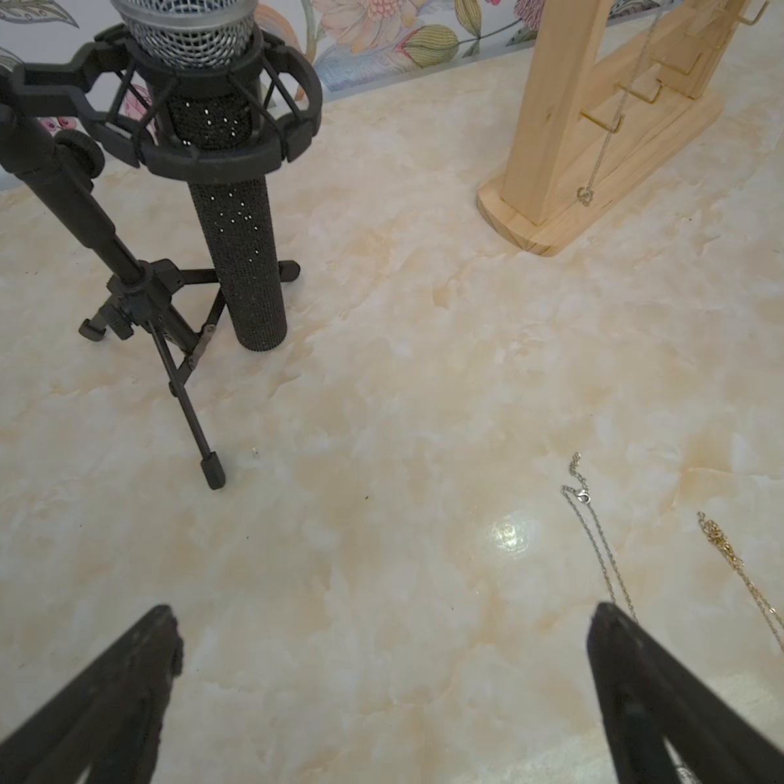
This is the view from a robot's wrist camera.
Input: Keeping the microphone at [193, 34] visible while masking the tripod at [59, 164], from which side of the image should a card slide in: right or left?
Output: Left.
Input: To line the tripod at [59, 164] up vertically with the microphone at [193, 34] in the picture, must the tripod at [59, 164] slide to the left?
Output: No.
